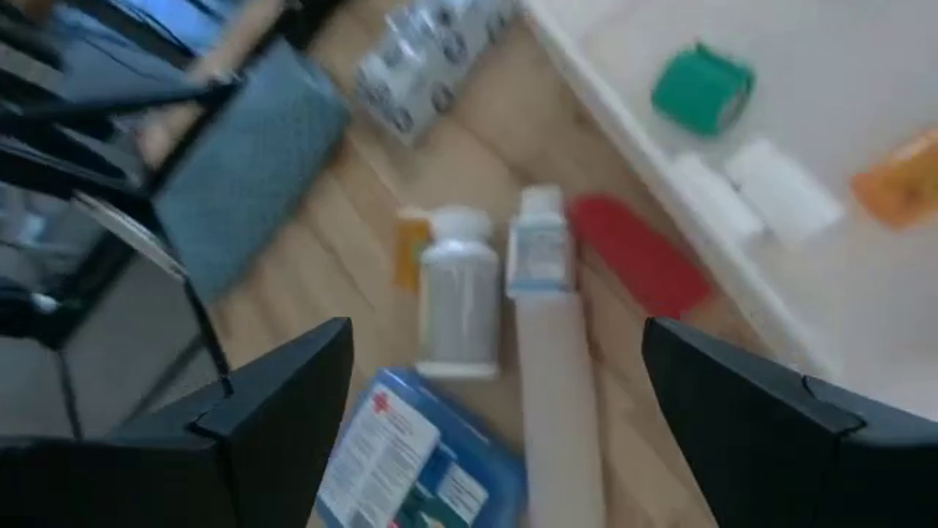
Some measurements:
(1) How far are the pincers' tips from the small white bottle seen at (538, 239)? A rough figure will do.
Solution: 26 centimeters
